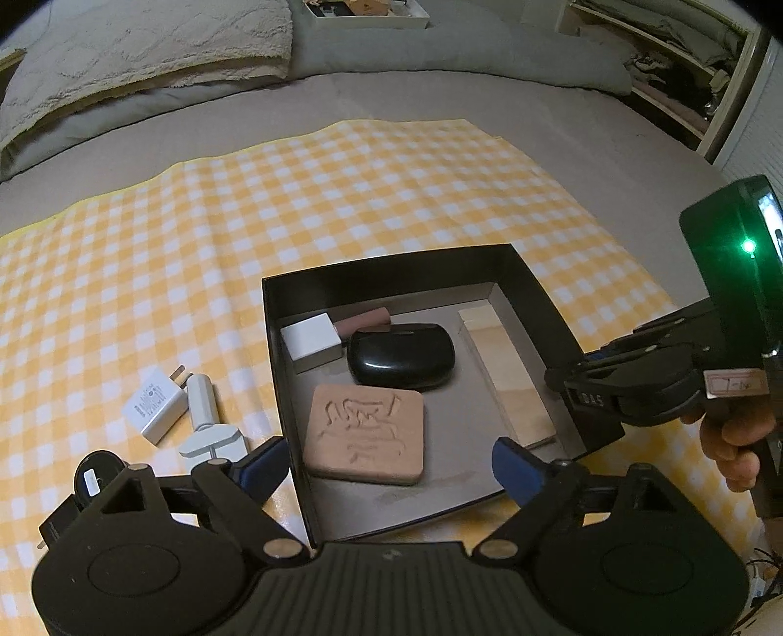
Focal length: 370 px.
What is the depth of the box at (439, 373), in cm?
26.1
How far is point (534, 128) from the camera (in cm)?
59.8
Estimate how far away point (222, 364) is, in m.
0.264
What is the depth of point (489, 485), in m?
0.233
